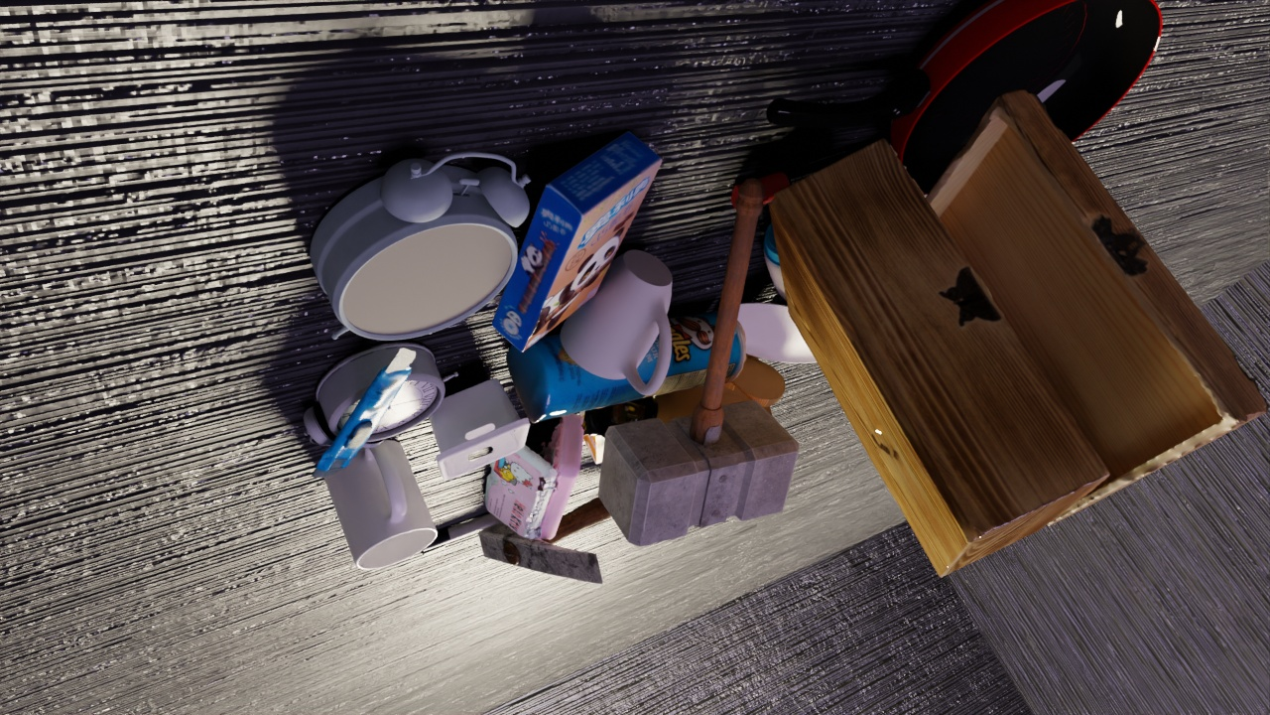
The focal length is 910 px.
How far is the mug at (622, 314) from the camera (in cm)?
72.2
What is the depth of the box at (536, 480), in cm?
98.4
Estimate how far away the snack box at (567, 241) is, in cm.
62.2
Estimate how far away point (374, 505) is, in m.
0.762
